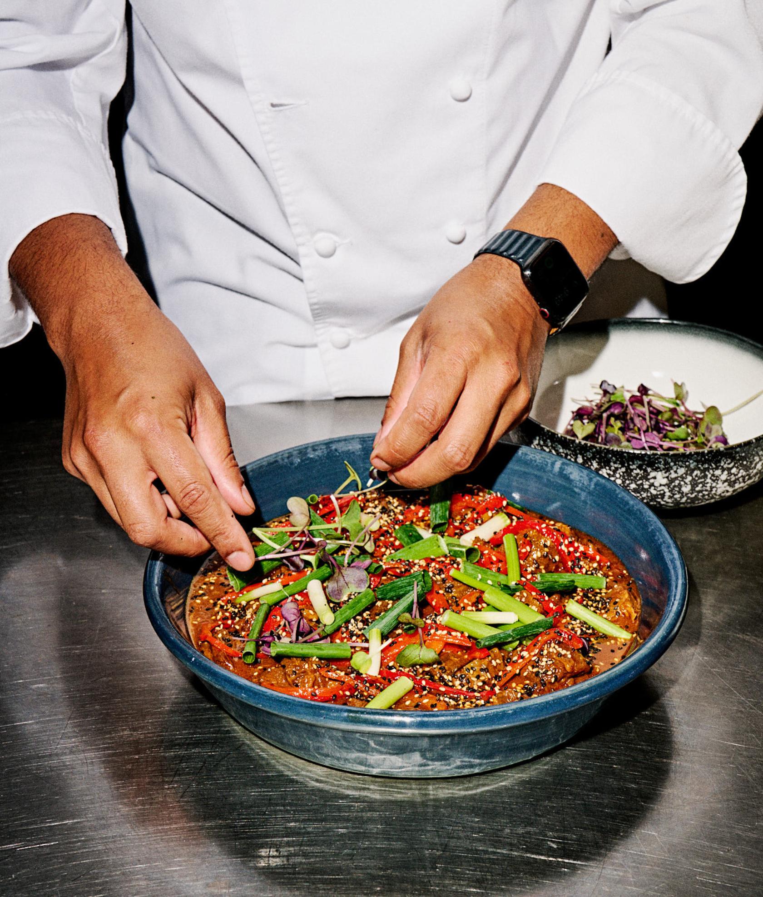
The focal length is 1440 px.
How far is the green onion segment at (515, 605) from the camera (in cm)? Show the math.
Endpoints: (485, 590), (537, 620)
Actual size ≈ 3.2 cm
Apparent size = √((537 − 485)² + (620 − 590)²) = 60 px
Distance = focal length × actual size ÷ apparent size = 1440 × 3.2 ÷ 60 = 76.8 cm
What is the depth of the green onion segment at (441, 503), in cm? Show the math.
Endpoints: (441, 482), (441, 533)
Actual size ≈ 2.9 cm
Apparent size = 533 − 482 = 51 px
Distance = focal length × actual size ÷ apparent size = 1440 × 2.9 ÷ 51 = 81.9 cm
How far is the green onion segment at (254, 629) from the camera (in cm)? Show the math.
Endpoints: (264, 602), (246, 663)
Actual size ≈ 3.4 cm
Apparent size = √((264 − 246)² + (663 − 602)²) = 64 px
Distance = focal length × actual size ÷ apparent size = 1440 × 3.4 ÷ 64 = 76.5 cm
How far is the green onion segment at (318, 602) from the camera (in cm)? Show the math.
Endpoints: (311, 580), (328, 624)
Actual size ≈ 2.6 cm
Apparent size = √((328 − 311)² + (624 − 580)²) = 47 px
Distance = focal length × actual size ÷ apparent size = 1440 × 2.6 ÷ 47 = 79.7 cm
